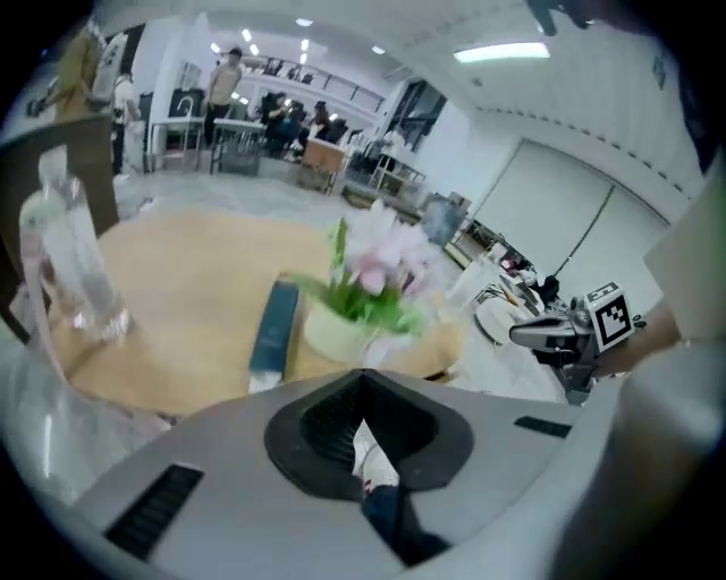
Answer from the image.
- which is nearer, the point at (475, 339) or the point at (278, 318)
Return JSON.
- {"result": "point at (278, 318)"}
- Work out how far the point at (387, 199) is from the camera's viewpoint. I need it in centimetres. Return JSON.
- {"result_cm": 313}
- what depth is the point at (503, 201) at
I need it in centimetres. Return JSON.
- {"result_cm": 228}
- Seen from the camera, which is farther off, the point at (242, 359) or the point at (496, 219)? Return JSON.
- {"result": "point at (496, 219)"}
